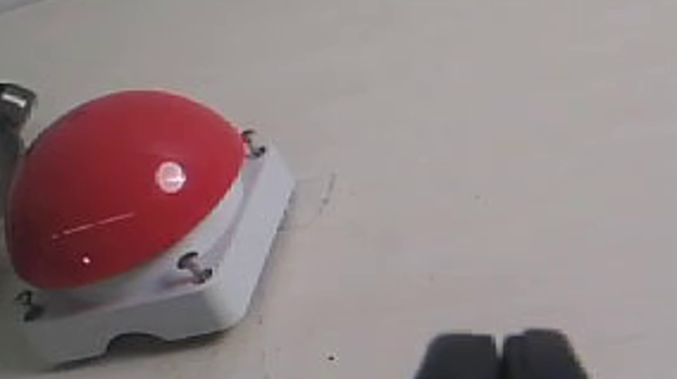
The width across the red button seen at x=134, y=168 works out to 0.09 m.
